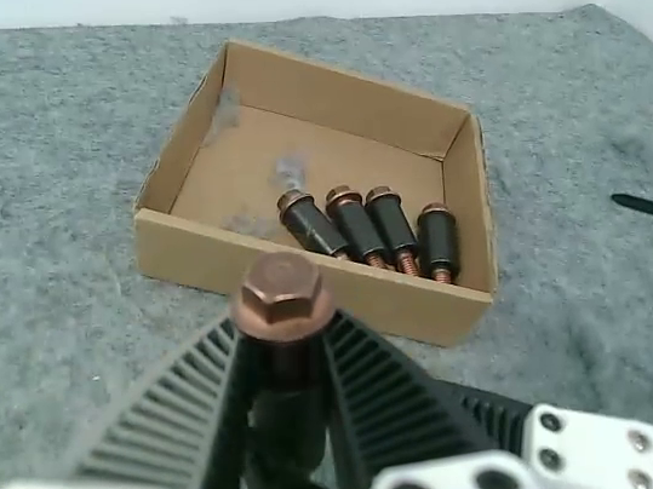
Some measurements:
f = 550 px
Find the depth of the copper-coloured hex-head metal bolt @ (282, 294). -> 0.107m
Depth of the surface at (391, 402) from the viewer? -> 0.092m
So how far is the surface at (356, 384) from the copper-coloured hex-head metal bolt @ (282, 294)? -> 0.023m
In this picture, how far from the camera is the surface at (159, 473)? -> 0.079m
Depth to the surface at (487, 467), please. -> 0.077m
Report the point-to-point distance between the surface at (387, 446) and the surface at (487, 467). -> 0.015m
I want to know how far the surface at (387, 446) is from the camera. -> 0.083m
